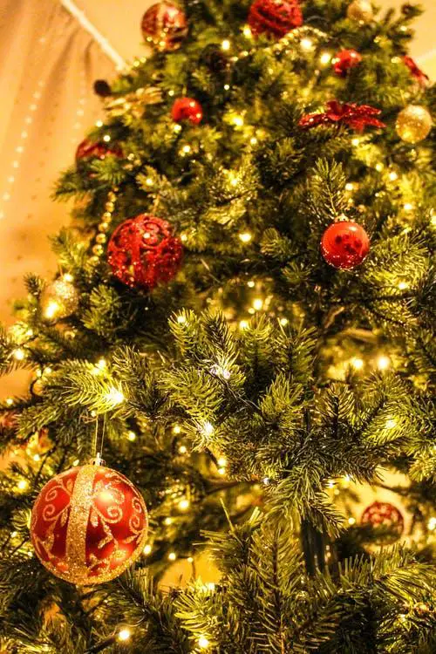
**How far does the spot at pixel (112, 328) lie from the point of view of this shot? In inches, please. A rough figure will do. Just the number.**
28

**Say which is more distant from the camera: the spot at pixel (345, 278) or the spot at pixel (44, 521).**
spot at pixel (345, 278)

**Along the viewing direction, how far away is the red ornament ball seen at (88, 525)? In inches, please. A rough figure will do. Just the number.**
21

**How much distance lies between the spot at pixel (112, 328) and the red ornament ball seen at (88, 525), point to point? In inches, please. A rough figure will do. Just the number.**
8

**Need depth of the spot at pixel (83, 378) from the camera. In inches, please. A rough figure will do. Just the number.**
22

